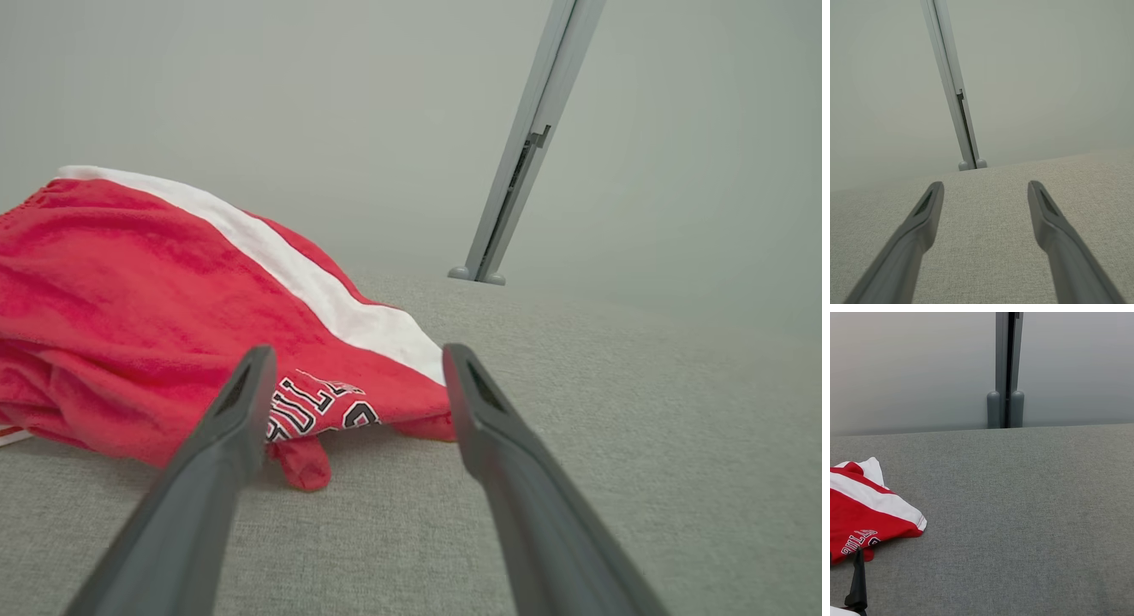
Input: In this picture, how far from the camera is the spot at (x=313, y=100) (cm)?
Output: 62.9 cm
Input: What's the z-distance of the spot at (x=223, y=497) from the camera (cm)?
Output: 7.0 cm
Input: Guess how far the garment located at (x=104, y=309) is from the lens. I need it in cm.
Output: 17.6 cm
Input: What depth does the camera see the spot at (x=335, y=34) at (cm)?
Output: 58.3 cm
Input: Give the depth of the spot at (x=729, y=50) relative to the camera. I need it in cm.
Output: 65.2 cm
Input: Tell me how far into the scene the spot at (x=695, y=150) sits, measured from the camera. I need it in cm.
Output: 74.0 cm
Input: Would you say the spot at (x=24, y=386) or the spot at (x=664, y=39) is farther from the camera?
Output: The spot at (x=664, y=39)
